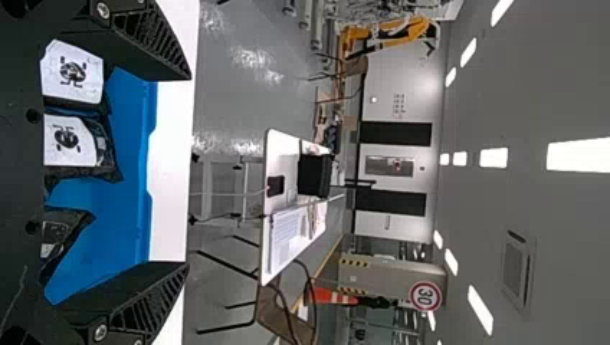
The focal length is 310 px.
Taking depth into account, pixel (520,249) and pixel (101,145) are 439 cm apart.
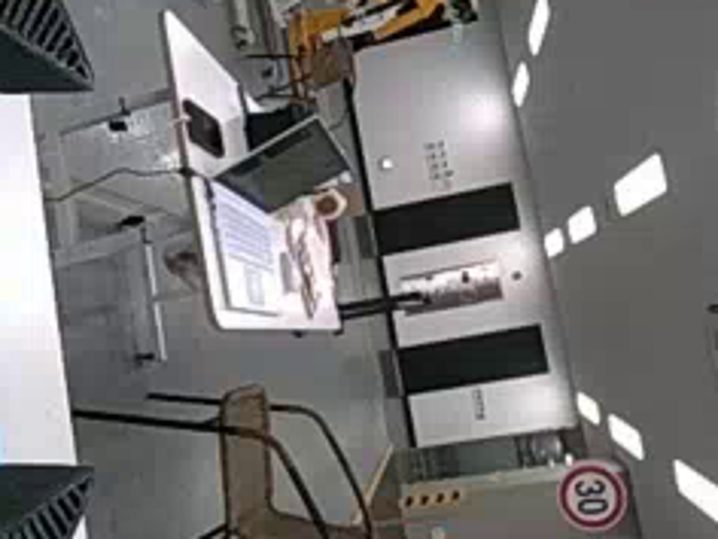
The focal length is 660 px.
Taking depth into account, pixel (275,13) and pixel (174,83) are 477 cm apart.
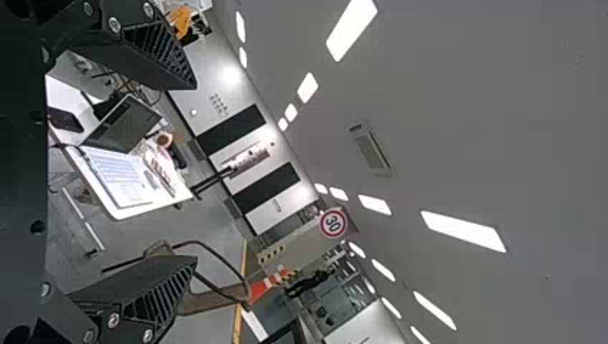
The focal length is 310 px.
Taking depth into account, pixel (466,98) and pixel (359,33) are 122 cm apart.
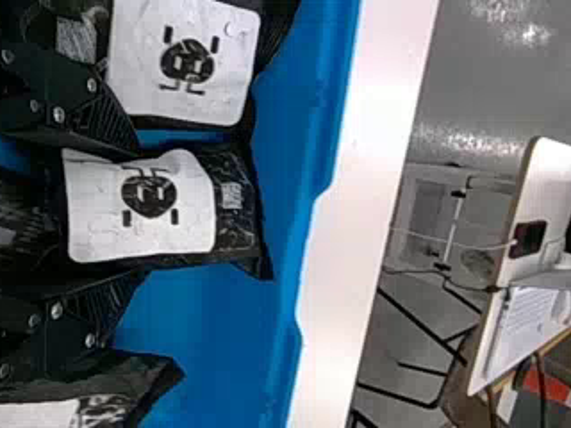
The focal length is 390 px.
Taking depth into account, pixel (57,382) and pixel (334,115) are 18 cm apart.
